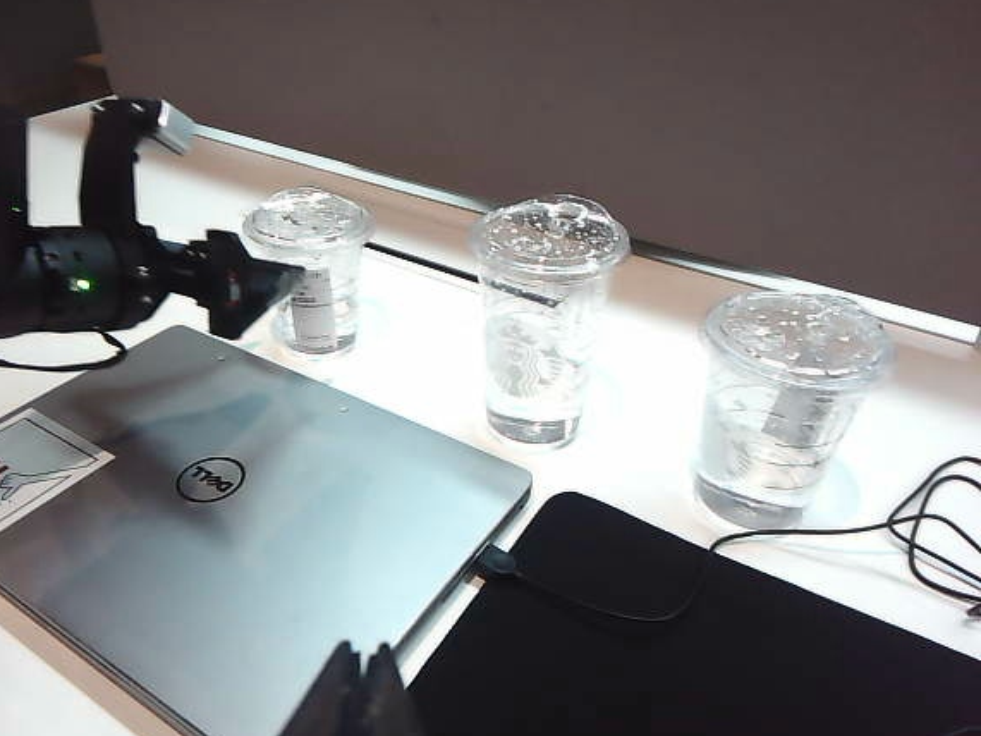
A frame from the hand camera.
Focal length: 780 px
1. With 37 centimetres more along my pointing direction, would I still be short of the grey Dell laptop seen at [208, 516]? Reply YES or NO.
NO
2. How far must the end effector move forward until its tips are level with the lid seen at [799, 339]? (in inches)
12 inches
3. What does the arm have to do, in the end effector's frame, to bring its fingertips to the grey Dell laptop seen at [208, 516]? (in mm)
Left by 129 millimetres / down by 222 millimetres / forward by 273 millimetres
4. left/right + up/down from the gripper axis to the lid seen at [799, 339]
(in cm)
Right by 19 centimetres / down by 12 centimetres
